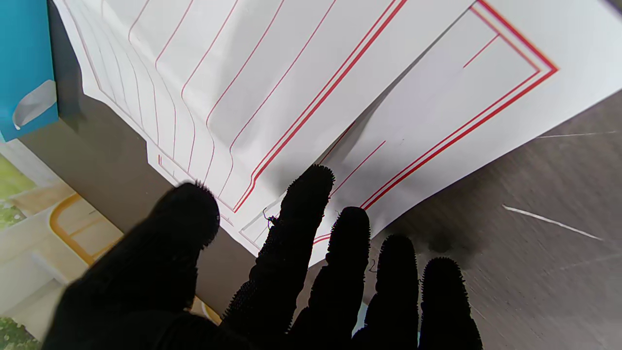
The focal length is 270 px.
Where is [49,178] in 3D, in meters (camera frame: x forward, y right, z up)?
(0.467, -0.453, 0.014)

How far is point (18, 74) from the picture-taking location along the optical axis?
0.690ft

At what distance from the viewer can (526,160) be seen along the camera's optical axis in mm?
97

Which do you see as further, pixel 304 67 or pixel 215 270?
pixel 215 270

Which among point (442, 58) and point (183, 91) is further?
point (183, 91)

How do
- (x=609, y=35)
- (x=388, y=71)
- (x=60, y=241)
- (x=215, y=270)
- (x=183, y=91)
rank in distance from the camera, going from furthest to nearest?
(x=60, y=241) → (x=215, y=270) → (x=183, y=91) → (x=388, y=71) → (x=609, y=35)

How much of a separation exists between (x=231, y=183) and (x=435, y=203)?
137 millimetres

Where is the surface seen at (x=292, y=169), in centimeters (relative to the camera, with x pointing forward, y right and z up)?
(15.6, -0.7, 1.0)

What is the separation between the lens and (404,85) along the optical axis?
10.1cm

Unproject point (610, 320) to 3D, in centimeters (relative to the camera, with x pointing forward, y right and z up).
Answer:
(11.9, 14.2, -6.2)

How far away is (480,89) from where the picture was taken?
0.090 m

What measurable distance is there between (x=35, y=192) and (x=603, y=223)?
667 mm

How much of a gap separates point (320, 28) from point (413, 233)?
0.111 m

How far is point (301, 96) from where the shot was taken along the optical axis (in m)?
0.123

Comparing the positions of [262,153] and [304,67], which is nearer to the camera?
[304,67]

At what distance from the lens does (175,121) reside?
186 millimetres

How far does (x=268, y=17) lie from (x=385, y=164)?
8.1 centimetres

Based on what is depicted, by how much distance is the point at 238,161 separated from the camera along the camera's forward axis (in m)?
0.175

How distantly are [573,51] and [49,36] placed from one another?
0.316m

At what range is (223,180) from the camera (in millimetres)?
201

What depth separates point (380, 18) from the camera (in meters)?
0.091

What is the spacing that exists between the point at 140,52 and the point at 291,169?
0.110m

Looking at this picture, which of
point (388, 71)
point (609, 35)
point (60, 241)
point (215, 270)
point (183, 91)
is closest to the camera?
point (609, 35)
